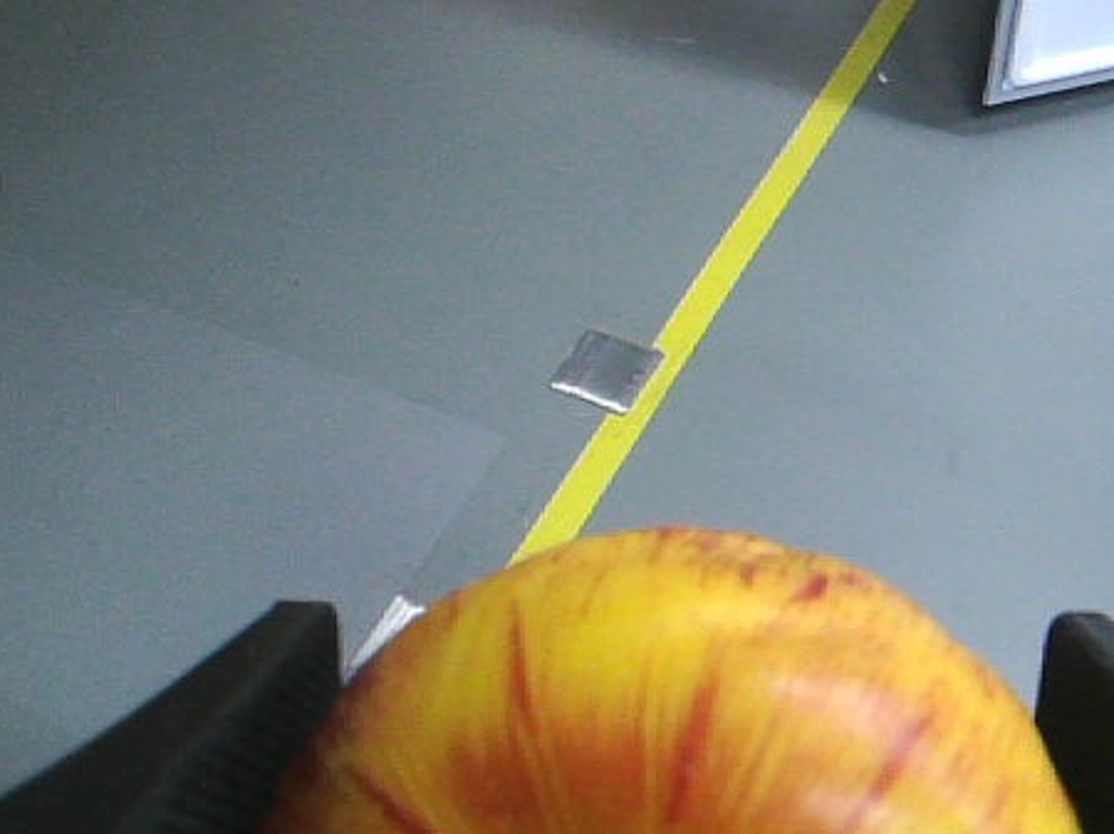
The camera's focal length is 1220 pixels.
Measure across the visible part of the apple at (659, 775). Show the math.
Real span: about 6.1 cm
Endpoints: (285, 775), (1053, 775)
Apparent span = 1053 - 285 = 768 px
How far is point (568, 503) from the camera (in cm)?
146.5
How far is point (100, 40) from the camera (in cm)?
213.5
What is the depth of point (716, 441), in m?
1.50
